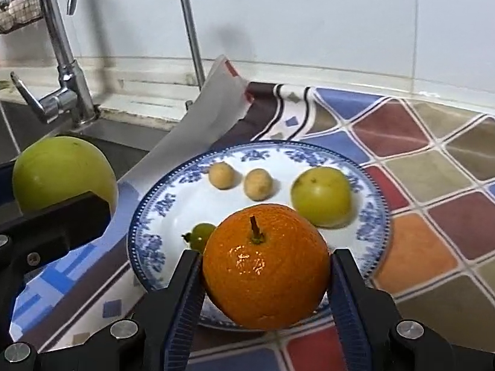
If the orange at pixel (265, 259) were picked up and set down at the blue-and-white plate at pixel (185, 200), it would have traveled across the image to the left.
the depth move for the orange at pixel (265, 259) to reach the blue-and-white plate at pixel (185, 200), relative to the camera, is farther
